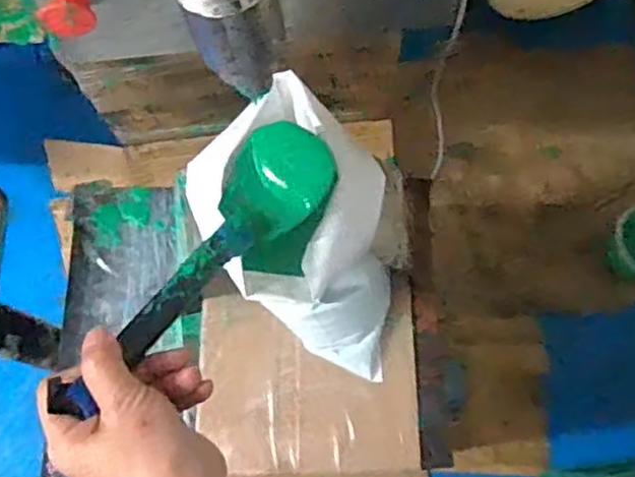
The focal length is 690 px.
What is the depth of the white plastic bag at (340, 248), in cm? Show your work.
Edges: (185, 171), (381, 378)
Physical size ≈ 26.8 cm
Size in the image = sqrt((381 - 185)^2 + (378 - 171)^2) = 285 px
Distance = focal length * physical size / size in the image = 690 * 26.8 / 285 = 64.9 cm
